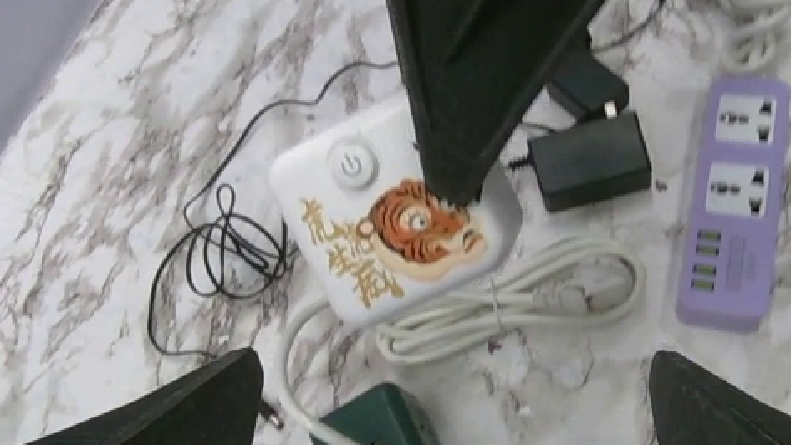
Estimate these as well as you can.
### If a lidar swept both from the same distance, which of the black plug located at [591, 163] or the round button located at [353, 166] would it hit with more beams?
the black plug

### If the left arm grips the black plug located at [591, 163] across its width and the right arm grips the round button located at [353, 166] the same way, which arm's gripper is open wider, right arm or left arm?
left arm

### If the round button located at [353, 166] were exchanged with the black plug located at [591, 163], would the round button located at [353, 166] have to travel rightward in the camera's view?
yes

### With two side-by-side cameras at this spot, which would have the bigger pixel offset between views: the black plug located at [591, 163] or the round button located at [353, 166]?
the round button

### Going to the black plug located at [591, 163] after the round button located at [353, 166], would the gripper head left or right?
right

